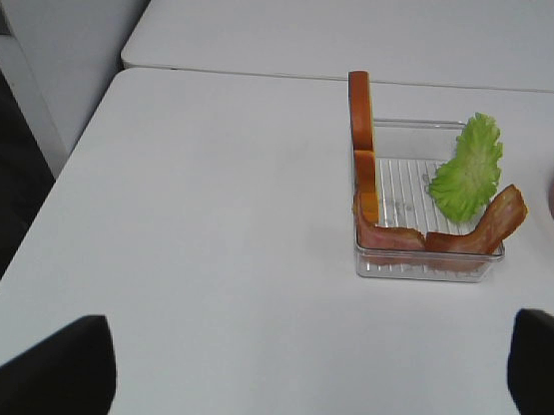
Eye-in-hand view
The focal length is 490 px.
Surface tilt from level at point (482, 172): 84°
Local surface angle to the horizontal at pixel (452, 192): 31°
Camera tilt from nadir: 42°
